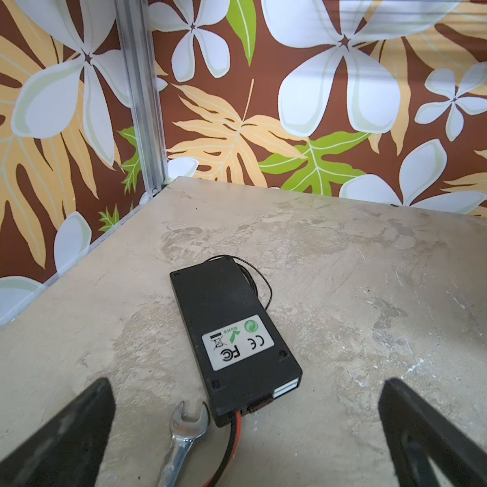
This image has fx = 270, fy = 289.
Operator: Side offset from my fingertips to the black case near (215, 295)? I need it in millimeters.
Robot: That's 30 mm to the left.
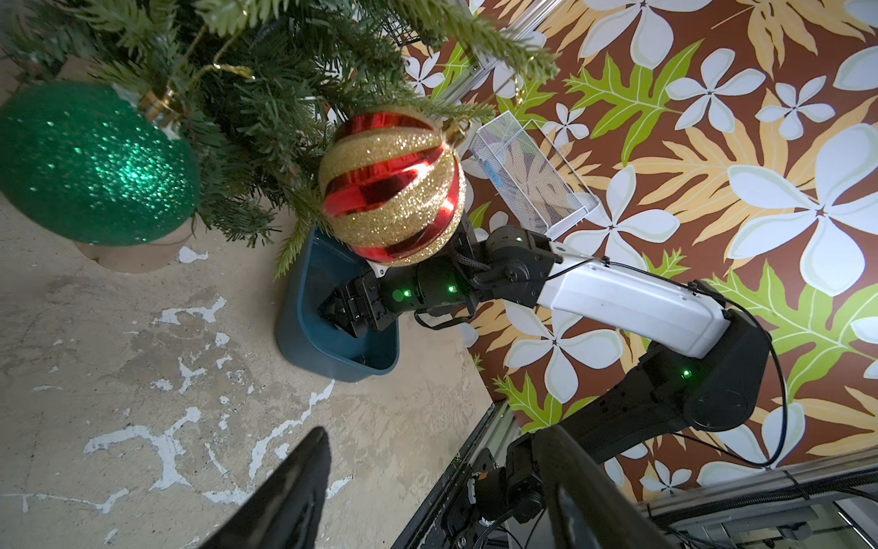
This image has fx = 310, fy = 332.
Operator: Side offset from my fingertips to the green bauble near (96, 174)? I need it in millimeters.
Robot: That's 116 mm to the left.
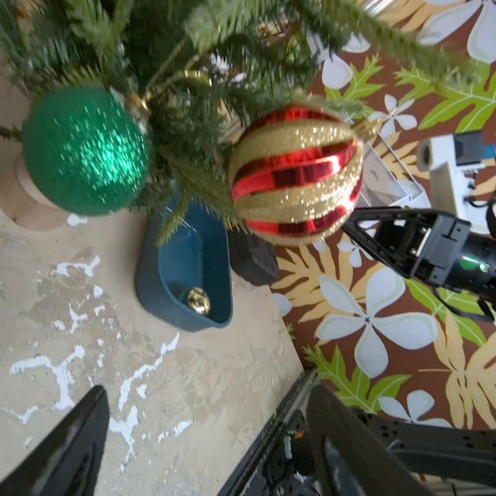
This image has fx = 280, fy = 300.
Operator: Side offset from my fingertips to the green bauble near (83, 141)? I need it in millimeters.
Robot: That's 53 mm to the left.
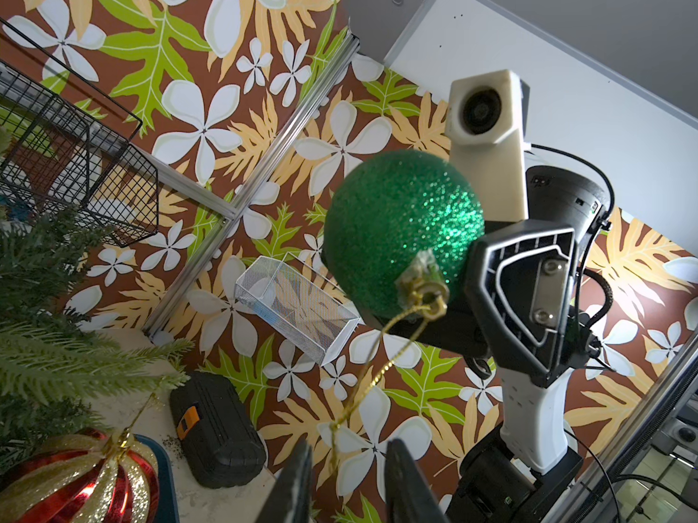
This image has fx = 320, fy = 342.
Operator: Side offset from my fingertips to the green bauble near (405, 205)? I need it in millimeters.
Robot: That's 17 mm to the right.
